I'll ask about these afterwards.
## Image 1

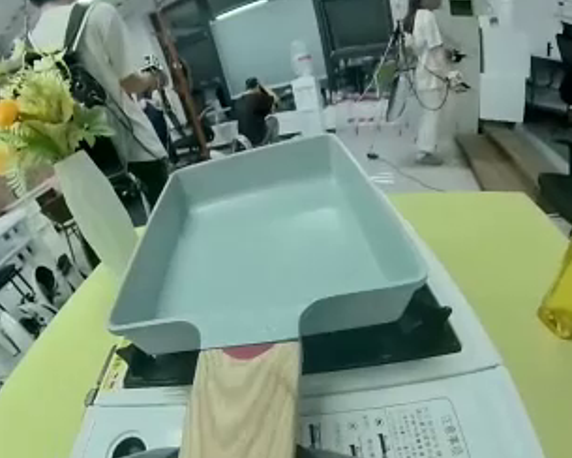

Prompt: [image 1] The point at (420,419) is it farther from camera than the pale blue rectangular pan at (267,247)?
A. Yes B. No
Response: B.

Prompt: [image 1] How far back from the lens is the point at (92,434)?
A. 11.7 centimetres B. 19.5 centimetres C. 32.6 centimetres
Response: A.

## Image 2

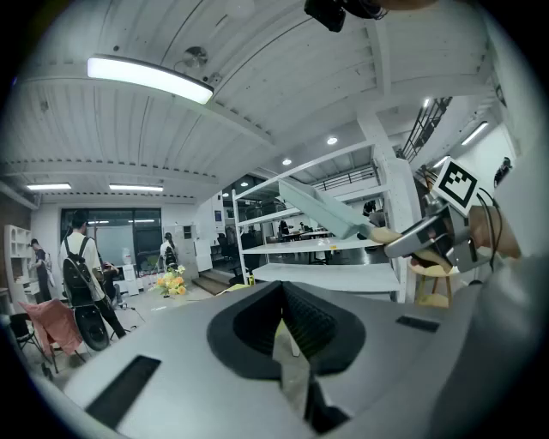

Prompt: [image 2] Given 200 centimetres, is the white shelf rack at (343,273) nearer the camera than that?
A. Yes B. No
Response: A.

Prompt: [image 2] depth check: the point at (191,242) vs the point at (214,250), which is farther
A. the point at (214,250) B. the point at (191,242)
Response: A.

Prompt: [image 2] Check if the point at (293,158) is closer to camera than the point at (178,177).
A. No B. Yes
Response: A.

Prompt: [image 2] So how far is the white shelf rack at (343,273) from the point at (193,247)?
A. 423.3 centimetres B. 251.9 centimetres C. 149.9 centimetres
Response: A.

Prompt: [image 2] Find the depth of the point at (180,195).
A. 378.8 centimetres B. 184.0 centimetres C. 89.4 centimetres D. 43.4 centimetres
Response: A.

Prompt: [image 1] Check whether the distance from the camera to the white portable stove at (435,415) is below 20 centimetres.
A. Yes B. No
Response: A.

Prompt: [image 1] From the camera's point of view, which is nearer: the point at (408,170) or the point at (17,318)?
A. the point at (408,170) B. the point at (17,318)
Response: B.

